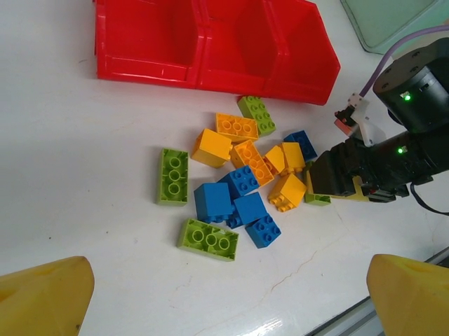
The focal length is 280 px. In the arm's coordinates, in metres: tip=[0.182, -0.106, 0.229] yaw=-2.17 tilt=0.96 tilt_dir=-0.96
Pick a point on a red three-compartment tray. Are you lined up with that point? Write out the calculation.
Red three-compartment tray: at (141, 70)
Where the gripper would land, going straight down: (131, 284)
Gap right in the image: about -0.025 m, ignoring height (the point only appears right of the landing spot because of the viewpoint)
Gap up in the image: about 0.232 m
Image right, in the arm's axes = (cos(yaw), sin(yaw)) = (cos(-2.17), sin(-2.17)) = (-0.564, -0.826)
Image up, in the arm's axes = (-sin(yaw), cos(yaw)) = (0.826, -0.564)
Move = gap right * image right + gap up * image up = -0.025 * (-0.564, -0.826) + 0.232 * (0.826, -0.564) = (0.206, -0.110) m
New position = tip + move = (0.182, -0.106) + (0.206, -0.110) = (0.388, -0.216) m
Length of the move = sqrt(0.206^2 + (-0.110)^2) = 0.234 m
Lined up (within 0.02 m)? 0.234 >= 0.02, so no
